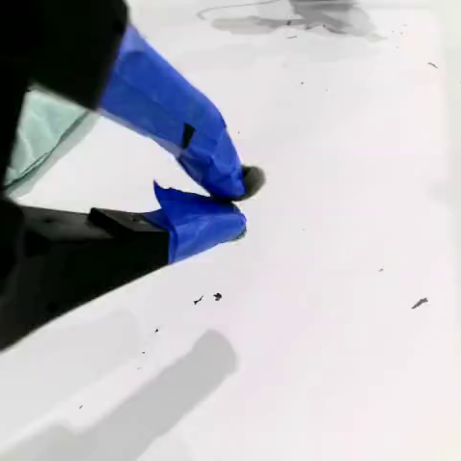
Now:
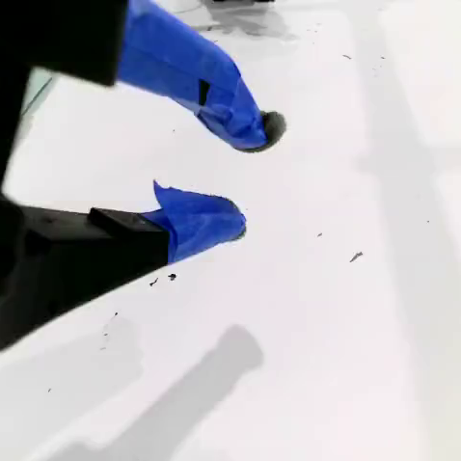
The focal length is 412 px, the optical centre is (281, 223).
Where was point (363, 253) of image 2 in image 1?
[428, 299]
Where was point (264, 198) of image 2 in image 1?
[325, 220]
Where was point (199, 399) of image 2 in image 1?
[229, 446]
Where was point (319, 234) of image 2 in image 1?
[379, 270]
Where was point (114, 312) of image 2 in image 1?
[156, 329]
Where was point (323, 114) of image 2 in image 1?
[400, 129]
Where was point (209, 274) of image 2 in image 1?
[257, 300]
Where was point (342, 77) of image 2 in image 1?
[426, 88]
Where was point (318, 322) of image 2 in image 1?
[368, 376]
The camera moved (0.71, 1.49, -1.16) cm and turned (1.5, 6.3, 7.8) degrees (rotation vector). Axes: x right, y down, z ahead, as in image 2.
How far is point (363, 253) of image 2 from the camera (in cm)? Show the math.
In image 1: (428, 299)
Lens distortion: too large to triangulate
Estimated depth ≈ 16.7 cm
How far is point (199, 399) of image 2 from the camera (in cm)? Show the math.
In image 1: (229, 446)
Lens distortion: too large to triangulate
Estimated depth ≈ 12.3 cm
